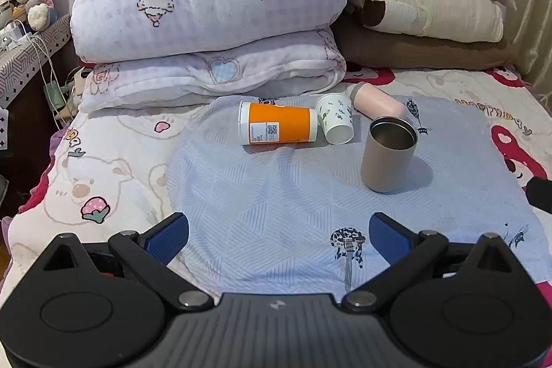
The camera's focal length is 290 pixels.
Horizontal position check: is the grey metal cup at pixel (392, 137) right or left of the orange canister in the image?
Right
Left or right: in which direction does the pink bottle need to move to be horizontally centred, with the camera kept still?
Left
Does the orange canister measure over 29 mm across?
Yes
